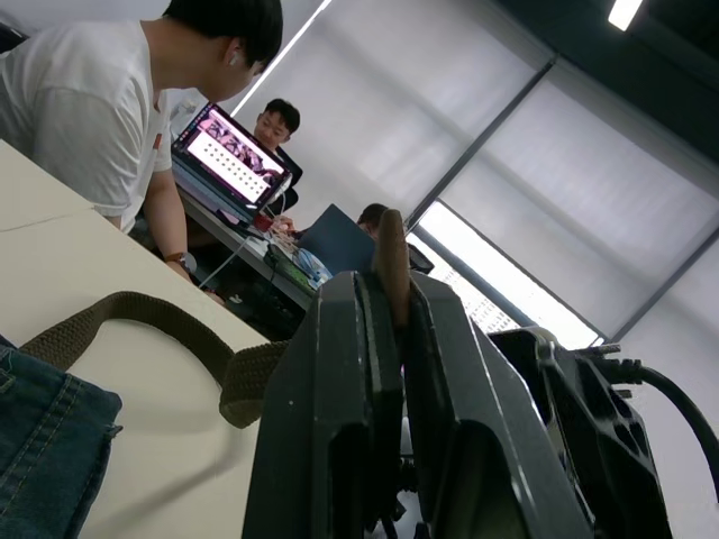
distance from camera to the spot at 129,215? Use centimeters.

83.9 centimeters

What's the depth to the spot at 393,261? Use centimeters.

8.4 centimeters

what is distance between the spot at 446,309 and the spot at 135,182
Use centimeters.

86.3 centimeters

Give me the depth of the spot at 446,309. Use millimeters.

73 millimeters

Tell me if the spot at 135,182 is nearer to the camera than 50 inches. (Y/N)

Y

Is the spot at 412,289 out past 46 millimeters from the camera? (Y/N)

Y

